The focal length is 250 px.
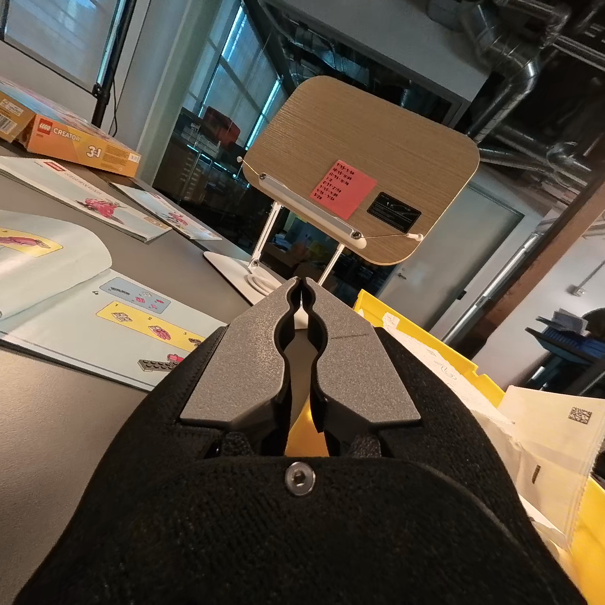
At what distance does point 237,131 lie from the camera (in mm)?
3934

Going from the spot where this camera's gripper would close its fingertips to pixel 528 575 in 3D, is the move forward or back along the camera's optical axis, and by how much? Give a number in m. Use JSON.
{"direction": "back", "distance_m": 0.114}

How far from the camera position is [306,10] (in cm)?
238.5

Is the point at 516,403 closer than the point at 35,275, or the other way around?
the point at 35,275

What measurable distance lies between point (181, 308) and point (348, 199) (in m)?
0.293

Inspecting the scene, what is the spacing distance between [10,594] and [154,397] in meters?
0.087

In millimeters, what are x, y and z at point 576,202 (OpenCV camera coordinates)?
(2397, -877, 2218)

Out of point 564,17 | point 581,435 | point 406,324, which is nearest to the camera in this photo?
point 581,435

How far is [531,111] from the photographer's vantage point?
8.657 feet

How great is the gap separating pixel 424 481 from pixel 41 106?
2.355 feet

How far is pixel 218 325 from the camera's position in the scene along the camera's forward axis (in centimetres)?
28.1

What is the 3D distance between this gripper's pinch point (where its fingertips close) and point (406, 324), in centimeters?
27.3

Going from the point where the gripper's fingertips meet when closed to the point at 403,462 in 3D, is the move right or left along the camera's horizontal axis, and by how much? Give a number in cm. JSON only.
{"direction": "right", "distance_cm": 2.1}

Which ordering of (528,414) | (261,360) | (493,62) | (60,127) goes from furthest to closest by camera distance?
(493,62)
(60,127)
(528,414)
(261,360)

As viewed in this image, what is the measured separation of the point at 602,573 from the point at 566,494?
0.038 m

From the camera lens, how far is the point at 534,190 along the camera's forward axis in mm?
3243

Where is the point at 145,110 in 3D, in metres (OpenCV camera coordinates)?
(-1.723, -2.111, 2.789)

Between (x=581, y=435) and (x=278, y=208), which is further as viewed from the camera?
(x=278, y=208)

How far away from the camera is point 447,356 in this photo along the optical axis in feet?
1.269

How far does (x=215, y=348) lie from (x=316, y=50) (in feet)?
14.709

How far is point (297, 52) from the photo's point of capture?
3.578 metres

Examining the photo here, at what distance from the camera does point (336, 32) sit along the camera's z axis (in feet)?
7.859

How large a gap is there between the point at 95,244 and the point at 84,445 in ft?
0.603

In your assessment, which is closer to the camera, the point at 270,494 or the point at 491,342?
the point at 270,494

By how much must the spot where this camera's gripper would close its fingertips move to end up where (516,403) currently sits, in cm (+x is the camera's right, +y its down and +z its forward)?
(20.4, 11.0, 8.8)

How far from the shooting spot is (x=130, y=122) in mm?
2839

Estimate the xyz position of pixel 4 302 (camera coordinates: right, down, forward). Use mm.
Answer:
(-172, 0, 146)
